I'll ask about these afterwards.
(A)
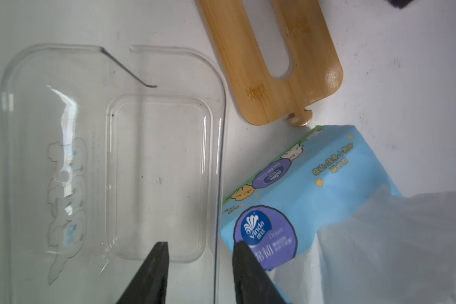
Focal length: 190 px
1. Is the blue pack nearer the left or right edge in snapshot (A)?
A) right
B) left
A
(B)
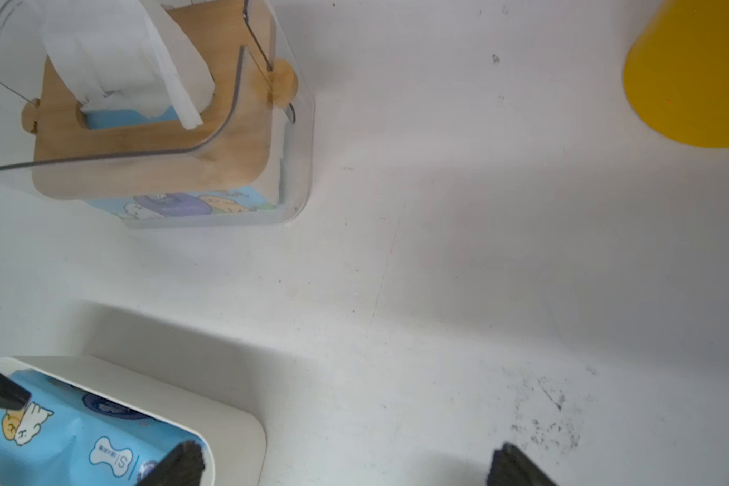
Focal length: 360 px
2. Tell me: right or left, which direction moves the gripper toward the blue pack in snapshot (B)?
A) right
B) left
B
